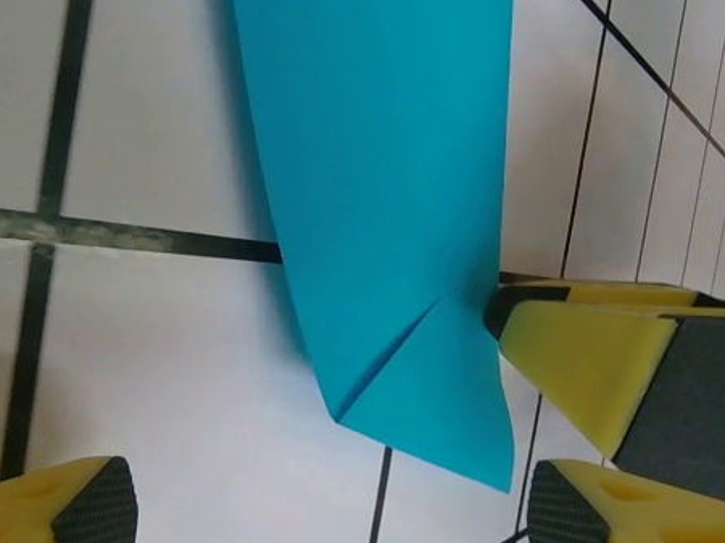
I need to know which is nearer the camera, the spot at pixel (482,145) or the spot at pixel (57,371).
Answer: The spot at pixel (57,371)
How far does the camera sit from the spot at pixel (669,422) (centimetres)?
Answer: ~14.7 cm
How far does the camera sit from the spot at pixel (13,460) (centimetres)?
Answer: ~9.1 cm
